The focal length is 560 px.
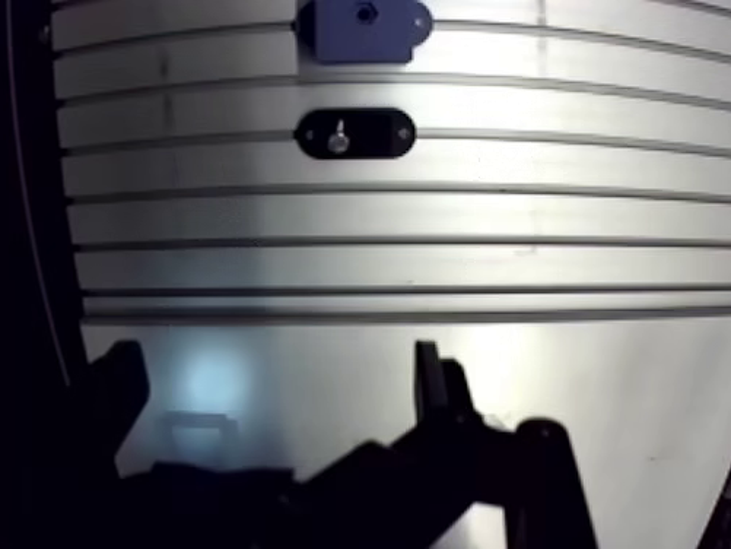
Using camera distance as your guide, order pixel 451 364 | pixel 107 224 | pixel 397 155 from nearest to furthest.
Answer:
pixel 451 364 < pixel 397 155 < pixel 107 224

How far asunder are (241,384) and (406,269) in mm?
206

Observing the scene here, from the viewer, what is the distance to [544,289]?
0.541 meters

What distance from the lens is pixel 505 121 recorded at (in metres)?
0.486

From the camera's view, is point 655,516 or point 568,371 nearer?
point 568,371

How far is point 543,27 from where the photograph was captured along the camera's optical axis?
0.459 meters

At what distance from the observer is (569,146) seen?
49.1 cm

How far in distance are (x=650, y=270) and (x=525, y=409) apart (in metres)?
0.199

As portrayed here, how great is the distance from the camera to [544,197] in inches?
20.00

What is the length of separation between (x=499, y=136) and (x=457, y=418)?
0.419 meters

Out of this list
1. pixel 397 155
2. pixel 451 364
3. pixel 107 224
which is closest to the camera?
pixel 451 364

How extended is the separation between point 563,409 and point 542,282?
0.494 feet

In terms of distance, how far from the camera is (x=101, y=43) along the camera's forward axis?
463 millimetres

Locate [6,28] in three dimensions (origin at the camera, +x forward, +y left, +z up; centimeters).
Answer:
(44.7, 36.9, 25.5)

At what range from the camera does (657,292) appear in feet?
1.768

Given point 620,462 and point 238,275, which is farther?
point 620,462

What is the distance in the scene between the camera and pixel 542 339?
54.4 centimetres

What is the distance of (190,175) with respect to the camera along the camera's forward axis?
0.503 meters

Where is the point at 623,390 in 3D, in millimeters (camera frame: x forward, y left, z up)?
(566, -287, -128)

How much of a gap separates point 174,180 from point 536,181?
13.41 inches

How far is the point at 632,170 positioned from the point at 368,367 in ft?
1.077

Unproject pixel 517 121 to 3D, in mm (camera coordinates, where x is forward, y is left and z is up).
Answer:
(485, -138, 140)
